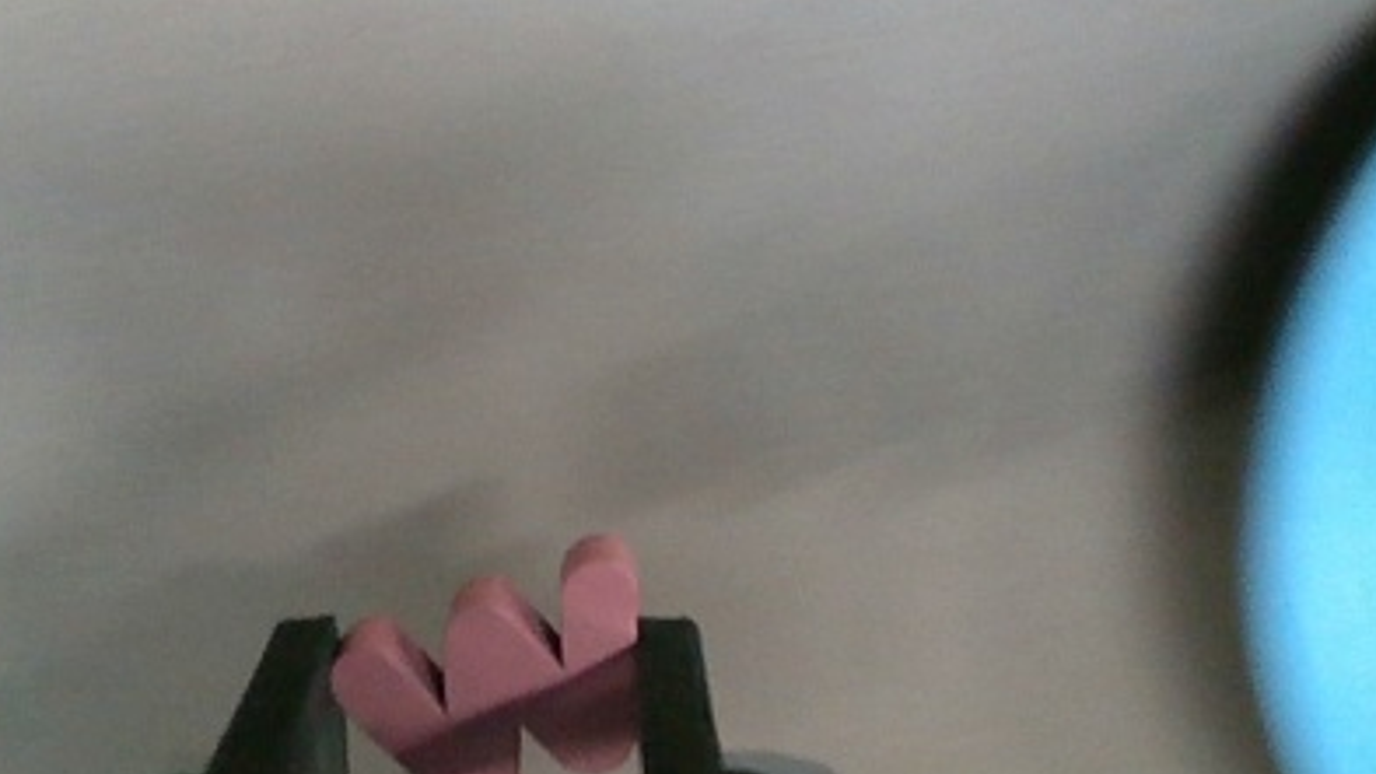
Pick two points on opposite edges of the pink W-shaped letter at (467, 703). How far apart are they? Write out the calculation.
Real size ≈ 3.2 cm
Edges: (371, 740), (636, 639)
Size in the image = √((636 - 371)² + (740 - 639)²) = 284 px
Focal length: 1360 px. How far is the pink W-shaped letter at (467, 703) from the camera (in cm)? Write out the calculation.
Depth = focal length × real size / size in the image = 1360 × 3.2 / 284 = 15.3 cm
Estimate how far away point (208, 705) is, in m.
0.21
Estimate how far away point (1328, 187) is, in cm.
20.5
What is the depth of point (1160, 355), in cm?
20.8
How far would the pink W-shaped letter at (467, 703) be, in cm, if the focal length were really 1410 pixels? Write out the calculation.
Depth = focal length × real size / size in the image = 1410 × 3.2 / 284 = 15.9 cm
